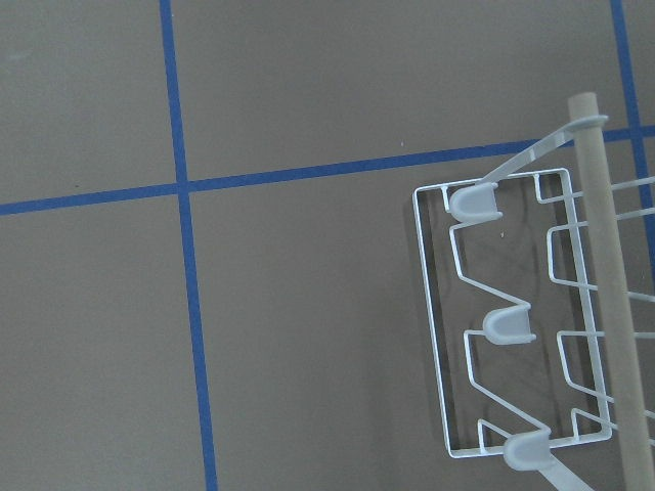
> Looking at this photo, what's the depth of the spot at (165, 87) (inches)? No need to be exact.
Roughly 17 in
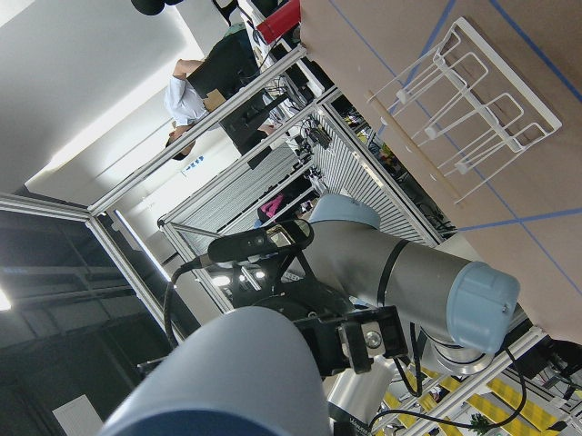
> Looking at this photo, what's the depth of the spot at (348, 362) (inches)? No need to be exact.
Roughly 10 in
